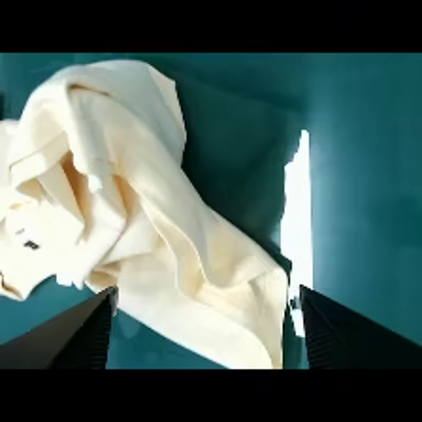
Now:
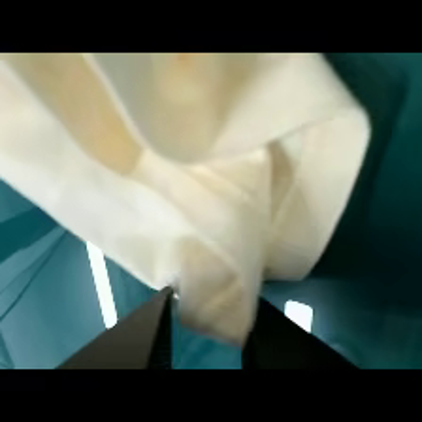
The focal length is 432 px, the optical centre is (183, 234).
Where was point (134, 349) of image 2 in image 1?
on the gripper
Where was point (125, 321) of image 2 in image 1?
on the gripper
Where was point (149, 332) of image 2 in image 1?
on the gripper
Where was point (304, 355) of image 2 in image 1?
on the gripper
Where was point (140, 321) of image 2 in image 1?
on the gripper
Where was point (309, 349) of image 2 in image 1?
on the gripper
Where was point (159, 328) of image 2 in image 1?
on the gripper
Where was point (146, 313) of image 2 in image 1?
on the gripper
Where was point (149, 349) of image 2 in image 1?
on the gripper
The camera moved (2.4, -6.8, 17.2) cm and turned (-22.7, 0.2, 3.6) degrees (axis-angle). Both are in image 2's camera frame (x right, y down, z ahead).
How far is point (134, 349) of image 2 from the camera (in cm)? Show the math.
Match in image 1: it moves with the camera, so can't triangulate
Estimated depth ~ 11.4 cm
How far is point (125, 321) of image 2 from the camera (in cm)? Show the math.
Match in image 1: it moves with the camera, so can't triangulate
Estimated depth ~ 13.3 cm
